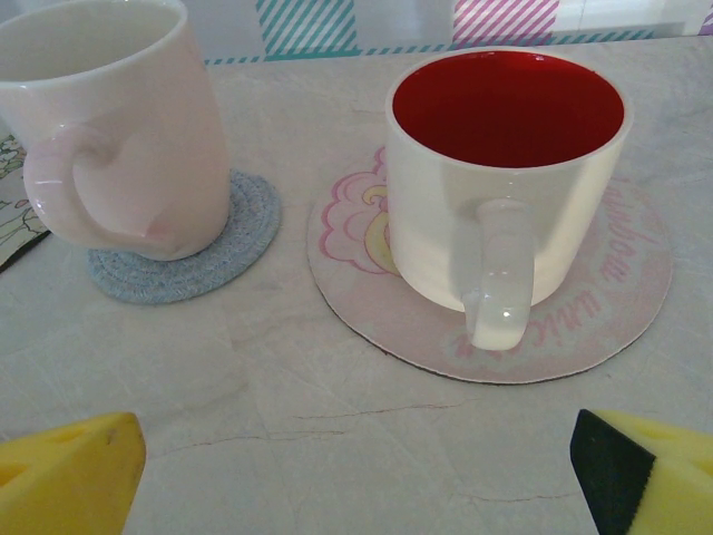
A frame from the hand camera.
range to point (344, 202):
250 mm
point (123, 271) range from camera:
226 mm
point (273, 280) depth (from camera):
219 mm
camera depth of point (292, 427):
169 mm
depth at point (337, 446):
162 mm
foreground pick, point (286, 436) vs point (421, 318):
point (286, 436)
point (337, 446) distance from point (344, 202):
136 mm
